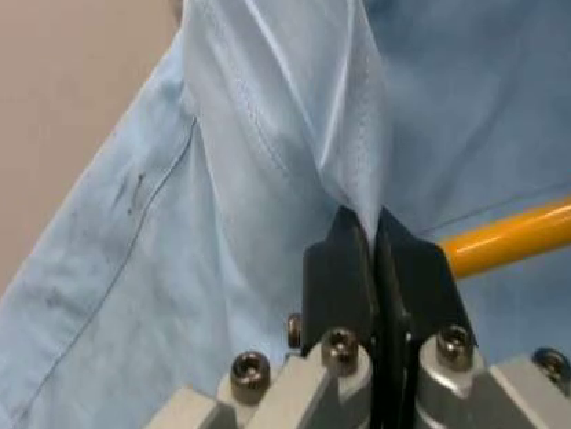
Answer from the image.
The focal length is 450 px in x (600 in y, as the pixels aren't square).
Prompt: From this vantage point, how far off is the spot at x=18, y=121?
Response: 0.57 metres

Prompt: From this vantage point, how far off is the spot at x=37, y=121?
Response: 0.59 metres

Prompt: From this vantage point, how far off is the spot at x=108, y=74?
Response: 0.66 metres

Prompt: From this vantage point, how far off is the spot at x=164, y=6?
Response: 0.74 metres

